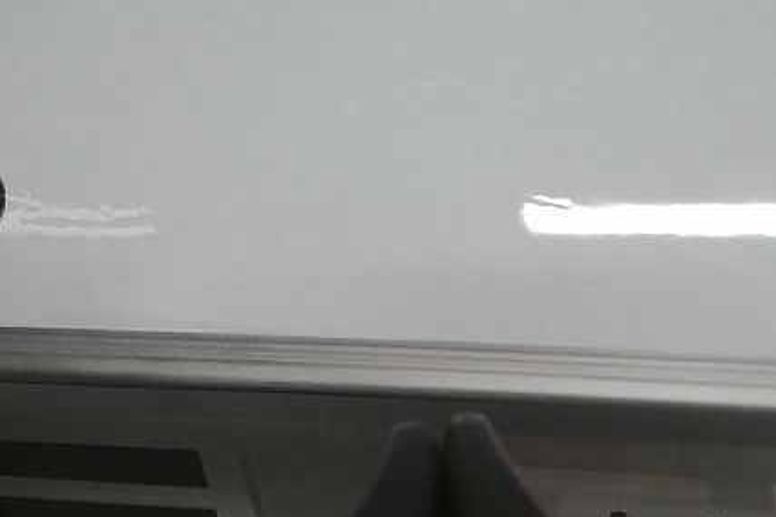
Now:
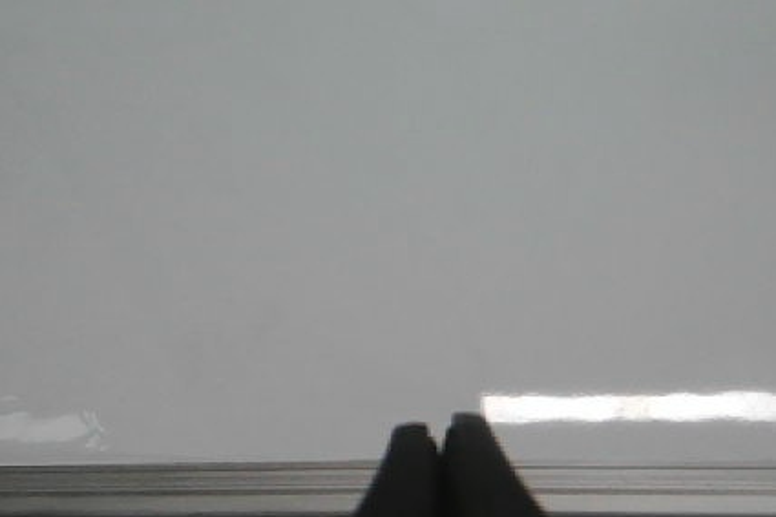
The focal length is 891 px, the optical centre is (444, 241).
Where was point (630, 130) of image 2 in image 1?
[718, 14]
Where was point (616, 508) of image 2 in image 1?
[675, 395]
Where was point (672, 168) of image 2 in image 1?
[759, 57]
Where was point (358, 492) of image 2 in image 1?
[428, 368]
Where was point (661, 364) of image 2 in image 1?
[730, 259]
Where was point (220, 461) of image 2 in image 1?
[296, 333]
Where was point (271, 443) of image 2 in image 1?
[344, 318]
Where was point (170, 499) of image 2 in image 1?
[251, 366]
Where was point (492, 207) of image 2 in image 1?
[566, 93]
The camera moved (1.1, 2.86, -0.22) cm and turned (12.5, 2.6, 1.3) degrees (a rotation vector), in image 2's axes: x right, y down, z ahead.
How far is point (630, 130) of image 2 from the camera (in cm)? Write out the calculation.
Match in image 1: (718, 14)
Lens distortion: small
Without the rotation = (718, 14) rotated by (-12.5, -2.6, -1.3) degrees = (664, 209)
Parallax in y = 209 − 130 = 79 px
Pixels from centre = 209 − 241 = -32 px
Depth = (focal length × move down − pixels from centre × move ahead) ÷ parallax = (891 × 2.86 − (-32) × (-0.22)) ÷ 79 = (2548.26 − 7.04) ÷ 79 = 2541.22 ÷ 79 = 32.2 cm
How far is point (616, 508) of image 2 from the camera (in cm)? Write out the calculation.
Match in image 1: (675, 395)
Lens distortion: small
Without the rotation = (675, 395) rotated by (-12.5, -2.6, -1.3) degrees = (651, 598)
Parallax in y = 598 − 508 = 90 px
Pixels from centre = 598 − 241 = 357 px
Depth = (focal length × move down − pixels from centre × move ahead) ÷ parallax = (891 × 2.86 − 357 × (-0.22)) ÷ 90 = (2548.26 − (-78.54)) ÷ 90 = 2626.8 ÷ 90 = 29.2 cm
